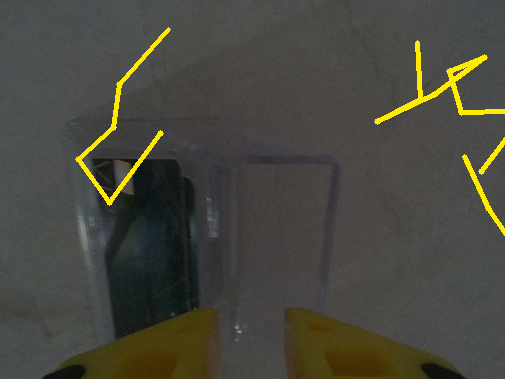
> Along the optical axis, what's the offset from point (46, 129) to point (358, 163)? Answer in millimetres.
31
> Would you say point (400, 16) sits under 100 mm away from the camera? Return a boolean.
false
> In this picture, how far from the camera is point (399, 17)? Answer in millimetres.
148
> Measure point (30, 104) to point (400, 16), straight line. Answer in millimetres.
148
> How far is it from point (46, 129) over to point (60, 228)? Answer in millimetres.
41
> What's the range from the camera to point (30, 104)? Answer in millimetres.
130
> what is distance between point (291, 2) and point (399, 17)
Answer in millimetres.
46
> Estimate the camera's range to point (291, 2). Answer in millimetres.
137
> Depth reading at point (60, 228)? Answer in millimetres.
147
